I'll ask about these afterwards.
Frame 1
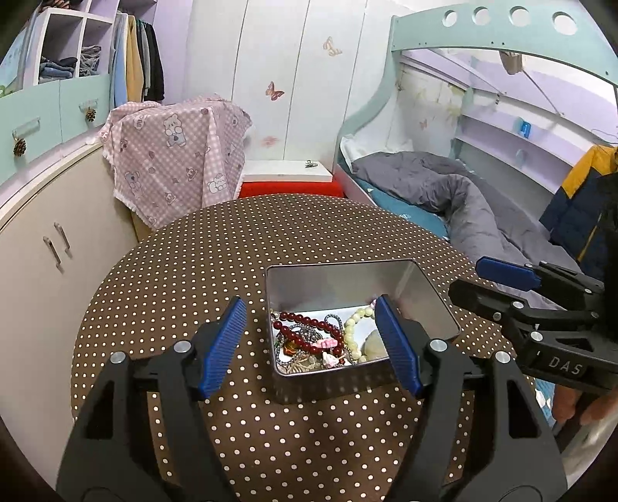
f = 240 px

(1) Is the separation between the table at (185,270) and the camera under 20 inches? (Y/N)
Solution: Y
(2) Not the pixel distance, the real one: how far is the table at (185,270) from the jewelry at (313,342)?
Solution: 6.6 inches
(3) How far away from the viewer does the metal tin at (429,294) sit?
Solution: 7.5 inches
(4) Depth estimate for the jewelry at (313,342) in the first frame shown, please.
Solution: 7.8 inches
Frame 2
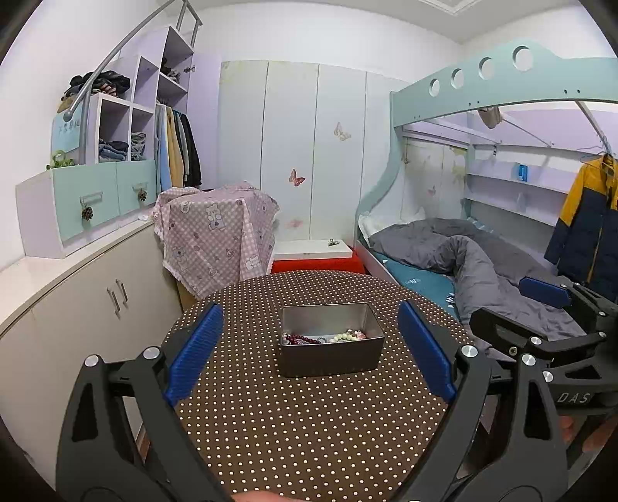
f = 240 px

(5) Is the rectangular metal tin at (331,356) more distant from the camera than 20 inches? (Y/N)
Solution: N
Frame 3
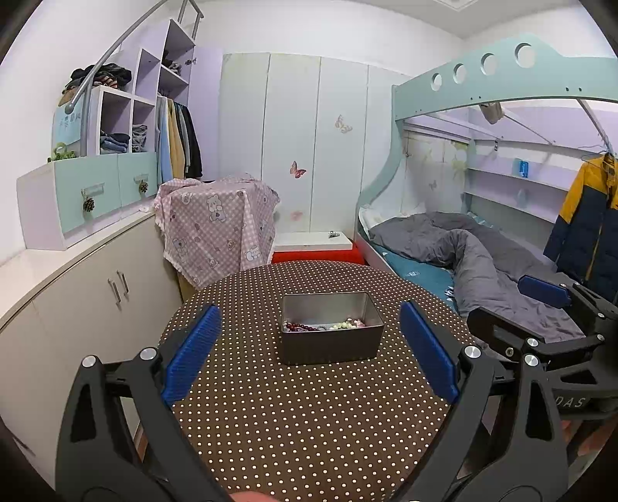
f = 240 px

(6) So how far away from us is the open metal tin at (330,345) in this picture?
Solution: 11.7 inches
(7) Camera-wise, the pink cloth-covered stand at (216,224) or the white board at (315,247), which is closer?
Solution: the pink cloth-covered stand
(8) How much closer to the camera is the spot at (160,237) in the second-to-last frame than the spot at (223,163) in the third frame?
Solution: 26.4 inches
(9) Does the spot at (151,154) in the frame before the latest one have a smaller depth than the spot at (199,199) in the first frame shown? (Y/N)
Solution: N
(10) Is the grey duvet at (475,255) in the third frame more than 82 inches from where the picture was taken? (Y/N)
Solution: N
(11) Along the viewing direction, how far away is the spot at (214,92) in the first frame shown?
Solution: 48.1 inches
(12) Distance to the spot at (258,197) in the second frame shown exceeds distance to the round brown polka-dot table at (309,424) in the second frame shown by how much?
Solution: 46.7 inches
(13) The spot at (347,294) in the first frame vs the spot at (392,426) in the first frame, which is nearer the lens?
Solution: the spot at (392,426) in the first frame
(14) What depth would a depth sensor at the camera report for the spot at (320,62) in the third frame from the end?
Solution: 49.6 inches
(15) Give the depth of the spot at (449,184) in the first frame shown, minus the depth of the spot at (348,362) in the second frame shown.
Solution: 27.4 inches
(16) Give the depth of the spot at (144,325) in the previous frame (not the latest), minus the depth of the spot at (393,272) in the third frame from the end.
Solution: 22.4 inches
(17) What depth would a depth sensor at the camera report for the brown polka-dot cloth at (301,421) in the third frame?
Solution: 8.6 inches
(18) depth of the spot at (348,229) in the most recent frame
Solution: 77.1 inches
